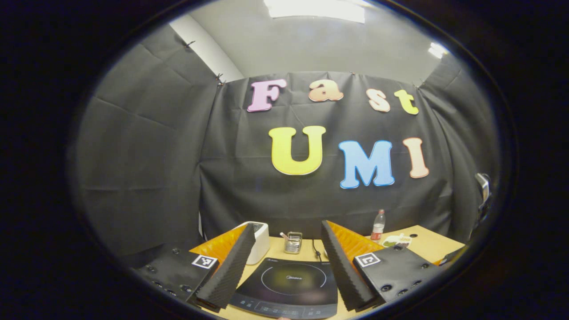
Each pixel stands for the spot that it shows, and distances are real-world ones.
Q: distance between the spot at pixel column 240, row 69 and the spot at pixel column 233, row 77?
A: about 44 cm
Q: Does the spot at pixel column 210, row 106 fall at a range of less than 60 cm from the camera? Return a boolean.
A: false
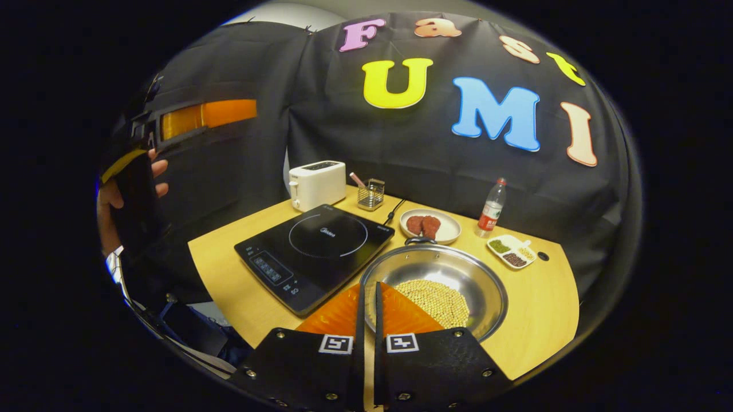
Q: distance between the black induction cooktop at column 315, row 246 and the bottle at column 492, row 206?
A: about 53 cm
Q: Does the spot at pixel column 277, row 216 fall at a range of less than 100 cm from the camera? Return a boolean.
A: true
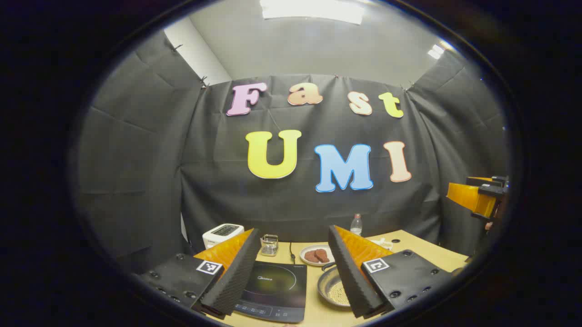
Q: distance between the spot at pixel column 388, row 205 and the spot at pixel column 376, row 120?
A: about 71 cm
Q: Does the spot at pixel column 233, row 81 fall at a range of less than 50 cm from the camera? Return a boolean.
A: false
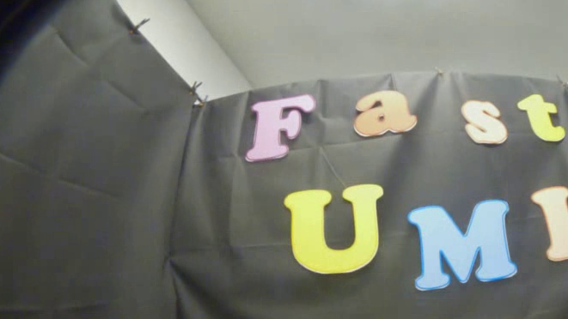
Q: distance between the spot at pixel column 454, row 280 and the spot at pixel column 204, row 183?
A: about 112 cm
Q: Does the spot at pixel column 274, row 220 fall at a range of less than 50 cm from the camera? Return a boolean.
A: false
